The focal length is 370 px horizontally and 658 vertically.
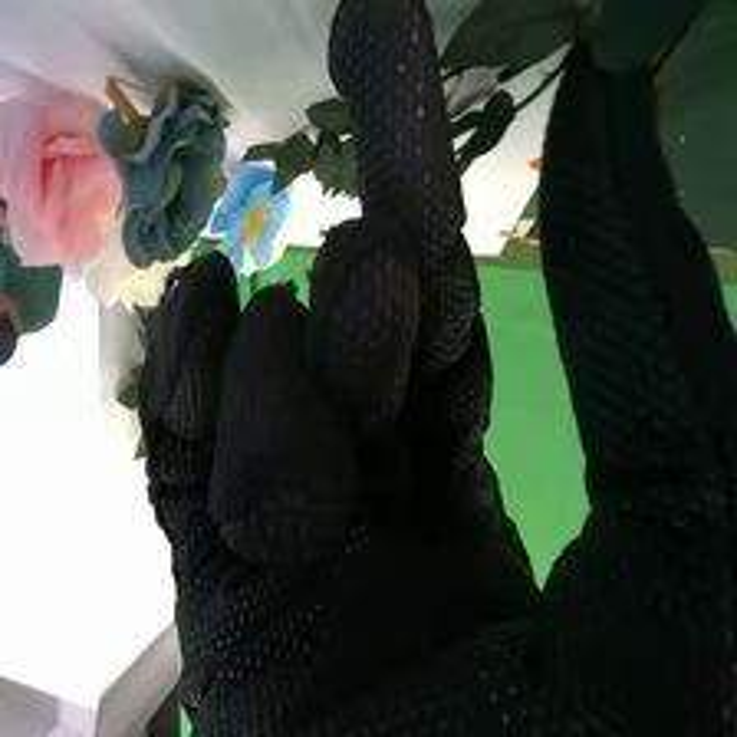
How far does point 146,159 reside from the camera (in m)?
0.106

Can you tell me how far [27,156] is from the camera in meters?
0.119

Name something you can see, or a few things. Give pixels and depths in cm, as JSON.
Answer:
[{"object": "pink flower", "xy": [64, 179], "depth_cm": 12.7}]

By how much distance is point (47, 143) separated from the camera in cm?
12.4

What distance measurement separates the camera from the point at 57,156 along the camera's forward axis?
12.6 centimetres

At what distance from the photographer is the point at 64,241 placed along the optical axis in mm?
132

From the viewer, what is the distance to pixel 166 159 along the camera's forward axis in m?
0.108

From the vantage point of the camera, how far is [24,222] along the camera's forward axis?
12.2 centimetres

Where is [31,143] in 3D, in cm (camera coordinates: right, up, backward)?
(-11.1, 4.1, -12.0)

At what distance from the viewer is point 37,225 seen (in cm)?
12.5

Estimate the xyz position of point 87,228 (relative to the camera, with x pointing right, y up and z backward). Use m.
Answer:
(-0.106, 0.029, -0.137)
